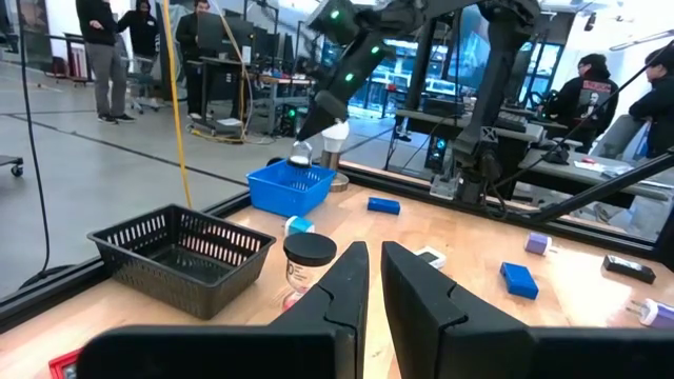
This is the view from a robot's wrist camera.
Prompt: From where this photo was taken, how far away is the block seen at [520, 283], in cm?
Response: About 44.4 cm.

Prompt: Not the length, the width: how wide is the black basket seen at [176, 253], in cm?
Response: The black basket seen at [176, 253]: about 16.1 cm.

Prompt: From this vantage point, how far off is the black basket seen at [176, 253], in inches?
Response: Approximately 16.4 in.

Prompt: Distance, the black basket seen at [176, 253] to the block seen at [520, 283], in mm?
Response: Straight line: 441 mm.

